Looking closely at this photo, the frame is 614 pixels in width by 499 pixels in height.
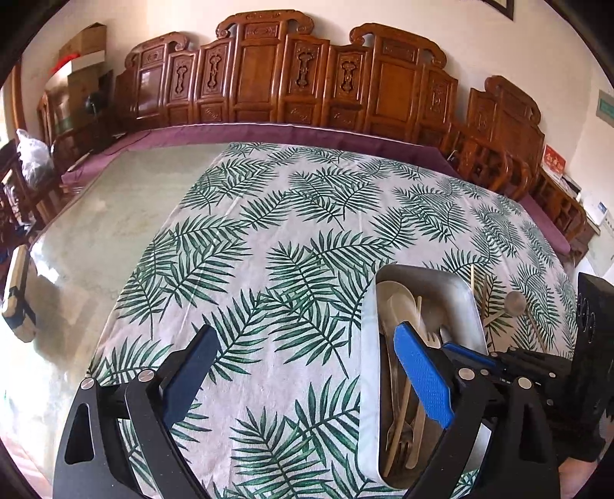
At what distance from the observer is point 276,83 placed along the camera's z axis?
0.928 metres

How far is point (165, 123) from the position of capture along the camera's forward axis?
1.037m

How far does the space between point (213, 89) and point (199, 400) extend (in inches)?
53.43

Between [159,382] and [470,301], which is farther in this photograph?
[470,301]

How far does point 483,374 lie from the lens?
0.066m

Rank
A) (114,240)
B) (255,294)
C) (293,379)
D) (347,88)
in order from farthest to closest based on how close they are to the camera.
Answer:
(347,88), (114,240), (255,294), (293,379)

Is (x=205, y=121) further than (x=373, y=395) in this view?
Yes

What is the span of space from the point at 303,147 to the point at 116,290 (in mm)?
505

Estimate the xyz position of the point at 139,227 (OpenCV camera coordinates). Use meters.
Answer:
(-0.275, -0.056, 0.314)

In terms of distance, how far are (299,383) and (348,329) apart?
76 mm

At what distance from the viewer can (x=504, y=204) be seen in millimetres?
516

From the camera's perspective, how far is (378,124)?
3.300 ft

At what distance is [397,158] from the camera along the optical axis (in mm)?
841

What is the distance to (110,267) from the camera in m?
0.255

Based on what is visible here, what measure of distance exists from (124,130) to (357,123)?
1.477 meters

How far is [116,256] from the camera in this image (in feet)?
0.884

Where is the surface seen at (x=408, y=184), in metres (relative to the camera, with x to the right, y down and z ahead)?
(0.227, -0.172, 0.470)

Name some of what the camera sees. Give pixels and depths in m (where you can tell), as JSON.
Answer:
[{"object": "tray", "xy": [368, 307], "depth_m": 0.211}, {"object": "glass-topped table", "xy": [114, 215]}, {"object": "leaf-print cloth", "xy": [268, 238], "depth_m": 0.315}]
